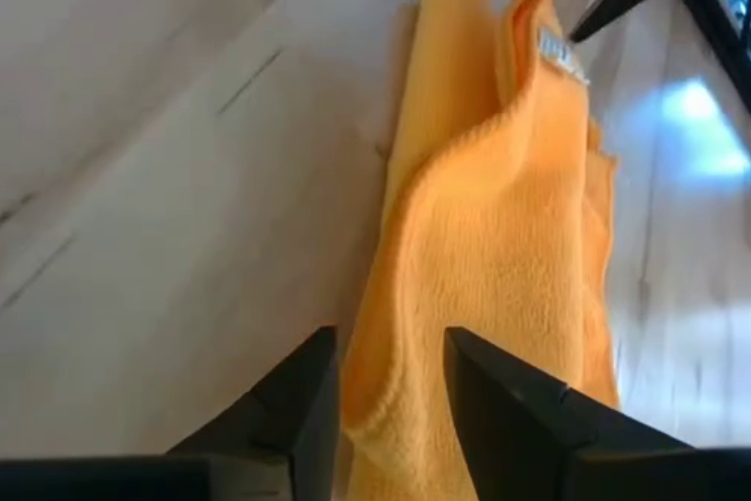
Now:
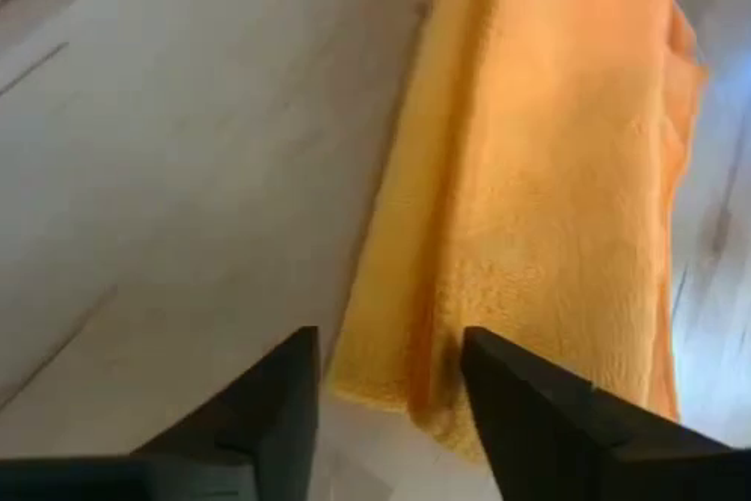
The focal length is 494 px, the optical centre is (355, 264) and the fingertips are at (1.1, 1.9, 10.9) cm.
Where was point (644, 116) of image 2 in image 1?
[560, 203]
